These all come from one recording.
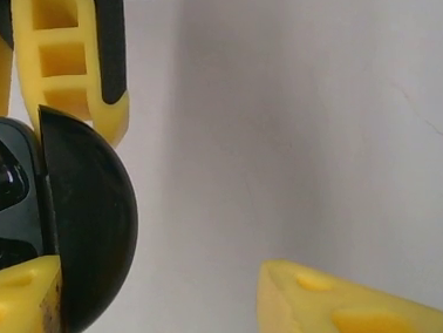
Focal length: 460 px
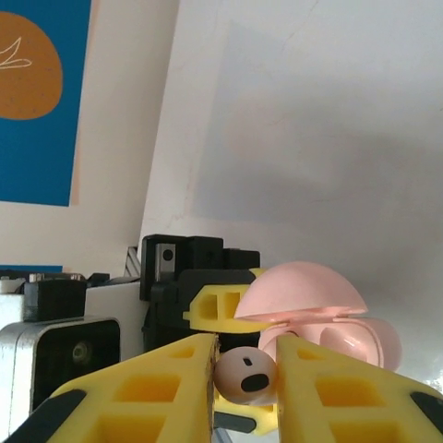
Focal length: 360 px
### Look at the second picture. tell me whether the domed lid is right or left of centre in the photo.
right

